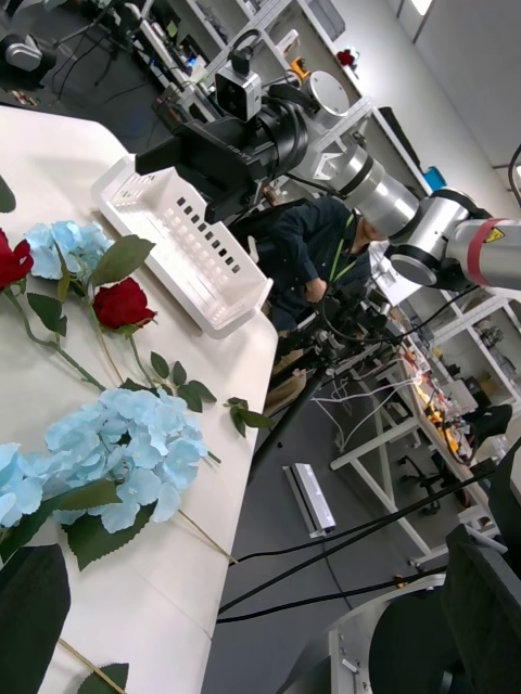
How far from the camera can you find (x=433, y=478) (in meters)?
3.743

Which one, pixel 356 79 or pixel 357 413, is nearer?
pixel 357 413

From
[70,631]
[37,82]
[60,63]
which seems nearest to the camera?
[70,631]

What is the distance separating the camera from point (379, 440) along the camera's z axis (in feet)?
9.210

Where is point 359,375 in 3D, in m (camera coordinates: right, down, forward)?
(0.975, 0.273, 4.090)

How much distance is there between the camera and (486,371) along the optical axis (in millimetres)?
4214

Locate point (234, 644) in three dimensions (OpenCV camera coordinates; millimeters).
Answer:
(-82, 1049, 1483)

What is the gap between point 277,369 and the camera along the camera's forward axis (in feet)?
4.711

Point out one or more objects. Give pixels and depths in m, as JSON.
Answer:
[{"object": "person", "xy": [315, 244], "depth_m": 1.728}]

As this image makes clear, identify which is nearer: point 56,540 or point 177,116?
point 56,540

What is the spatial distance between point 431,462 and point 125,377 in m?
4.196

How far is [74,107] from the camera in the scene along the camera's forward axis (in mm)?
2913

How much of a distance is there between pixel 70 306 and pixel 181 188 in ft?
1.684

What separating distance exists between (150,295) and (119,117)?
3.470 metres

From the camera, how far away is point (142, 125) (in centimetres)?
393.1

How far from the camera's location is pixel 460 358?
4243 millimetres

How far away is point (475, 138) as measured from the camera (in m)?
5.035

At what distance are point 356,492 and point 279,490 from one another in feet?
3.364
